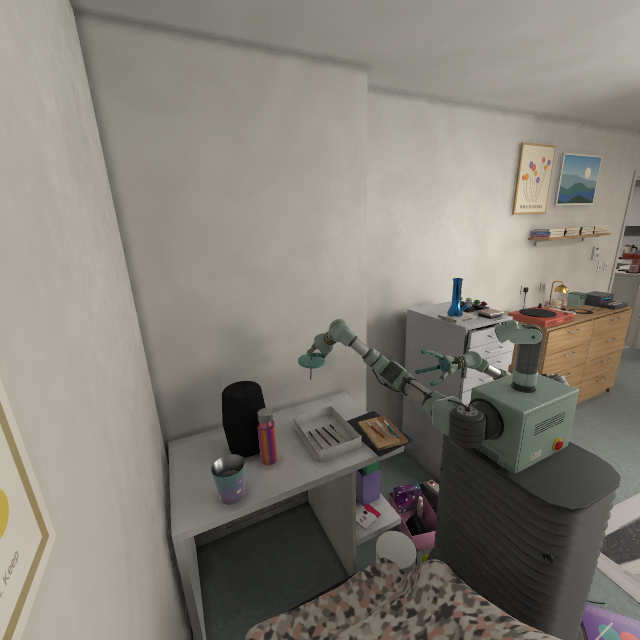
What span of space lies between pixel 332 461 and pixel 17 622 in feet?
4.152

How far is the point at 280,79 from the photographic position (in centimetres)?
138.1

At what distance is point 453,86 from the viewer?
1.794 m

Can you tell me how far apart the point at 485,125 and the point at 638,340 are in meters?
3.776

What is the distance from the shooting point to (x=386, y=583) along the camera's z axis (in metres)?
1.103

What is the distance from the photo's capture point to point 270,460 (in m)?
1.363

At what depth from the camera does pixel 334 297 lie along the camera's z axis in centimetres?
175.9

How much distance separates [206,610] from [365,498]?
0.877m

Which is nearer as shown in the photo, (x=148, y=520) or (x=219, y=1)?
(x=148, y=520)

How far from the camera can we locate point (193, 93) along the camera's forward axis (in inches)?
49.57

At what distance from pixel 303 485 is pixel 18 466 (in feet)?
3.839

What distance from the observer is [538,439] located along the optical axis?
94.6 cm

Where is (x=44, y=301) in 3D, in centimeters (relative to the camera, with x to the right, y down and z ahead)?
(-35.2, -2.4, 40.9)

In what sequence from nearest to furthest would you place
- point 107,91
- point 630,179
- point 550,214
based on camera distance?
point 107,91, point 550,214, point 630,179

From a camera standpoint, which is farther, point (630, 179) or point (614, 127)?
point (630, 179)

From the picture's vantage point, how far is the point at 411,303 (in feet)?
7.462

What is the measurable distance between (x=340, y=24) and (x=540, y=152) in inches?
79.84

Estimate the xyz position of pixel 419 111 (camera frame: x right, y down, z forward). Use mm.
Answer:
(600, -1257, 1932)

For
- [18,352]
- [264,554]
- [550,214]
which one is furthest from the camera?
[550,214]

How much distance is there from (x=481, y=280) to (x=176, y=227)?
2.223 m

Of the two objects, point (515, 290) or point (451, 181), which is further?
point (515, 290)

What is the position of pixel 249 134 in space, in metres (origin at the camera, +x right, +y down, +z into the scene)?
(-0.304, -0.799, 1.380)

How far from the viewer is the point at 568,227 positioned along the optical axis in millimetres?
2678
